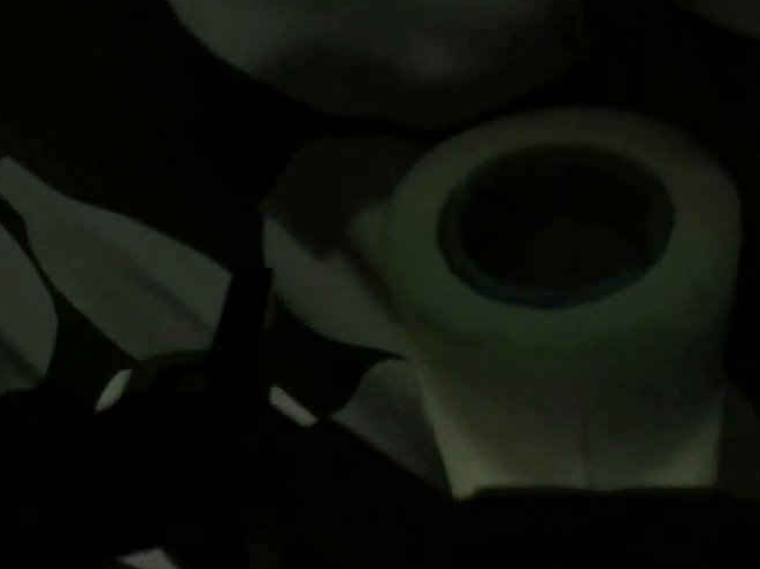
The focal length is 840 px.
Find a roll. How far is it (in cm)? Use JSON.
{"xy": [549, 241], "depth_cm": 14.6}
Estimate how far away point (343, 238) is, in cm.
18.4
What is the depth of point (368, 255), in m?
0.185
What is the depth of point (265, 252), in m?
0.197
